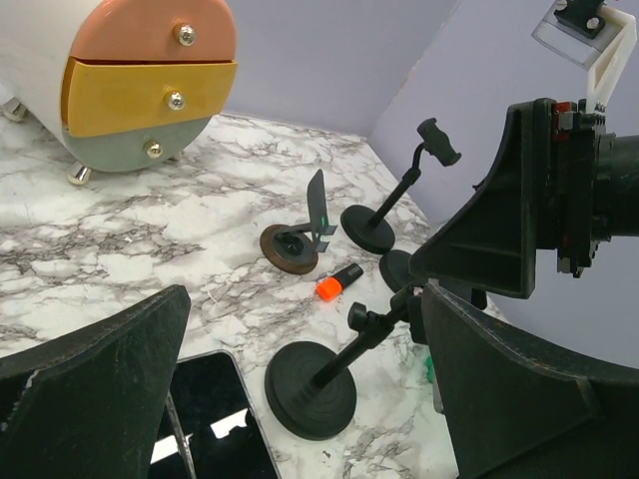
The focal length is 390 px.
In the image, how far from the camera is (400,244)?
0.758m

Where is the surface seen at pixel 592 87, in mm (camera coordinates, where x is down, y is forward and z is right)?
(-82, 202, 141)

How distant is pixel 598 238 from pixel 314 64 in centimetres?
69.6

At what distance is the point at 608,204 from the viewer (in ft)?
0.670

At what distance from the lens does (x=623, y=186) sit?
0.199 m

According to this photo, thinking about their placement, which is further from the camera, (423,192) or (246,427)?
(423,192)

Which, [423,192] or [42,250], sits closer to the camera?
[42,250]

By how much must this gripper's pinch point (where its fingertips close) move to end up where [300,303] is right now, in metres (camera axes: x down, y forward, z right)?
(0.061, 0.380, -0.024)

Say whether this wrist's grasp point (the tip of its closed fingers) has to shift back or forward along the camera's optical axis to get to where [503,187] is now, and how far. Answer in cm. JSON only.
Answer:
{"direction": "forward", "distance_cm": 6.0}

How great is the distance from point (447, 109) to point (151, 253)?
0.708 metres

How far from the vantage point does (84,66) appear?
0.350 m

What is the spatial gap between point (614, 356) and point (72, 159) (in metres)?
0.899

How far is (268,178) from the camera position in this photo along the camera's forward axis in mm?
688

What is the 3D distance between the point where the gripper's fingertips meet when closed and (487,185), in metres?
0.125

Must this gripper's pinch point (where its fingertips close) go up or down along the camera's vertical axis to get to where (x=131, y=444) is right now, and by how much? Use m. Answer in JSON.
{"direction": "down", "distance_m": 0.035}

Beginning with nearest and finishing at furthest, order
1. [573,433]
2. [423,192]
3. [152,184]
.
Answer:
1. [573,433]
2. [152,184]
3. [423,192]

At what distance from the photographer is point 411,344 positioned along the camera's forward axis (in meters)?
0.584

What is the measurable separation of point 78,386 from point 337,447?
392 mm

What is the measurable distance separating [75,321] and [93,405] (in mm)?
341

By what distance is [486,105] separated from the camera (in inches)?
31.77

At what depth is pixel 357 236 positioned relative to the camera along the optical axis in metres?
0.682

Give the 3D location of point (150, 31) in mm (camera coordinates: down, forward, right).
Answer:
(-212, 385, -172)

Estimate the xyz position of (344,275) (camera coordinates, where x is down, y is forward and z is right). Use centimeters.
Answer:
(4.7, 59.0, 3.3)

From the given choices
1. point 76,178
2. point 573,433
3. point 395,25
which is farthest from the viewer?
point 395,25

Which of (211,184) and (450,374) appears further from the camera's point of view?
(211,184)

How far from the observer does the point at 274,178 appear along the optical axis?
69.7cm

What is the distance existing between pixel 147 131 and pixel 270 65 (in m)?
0.354
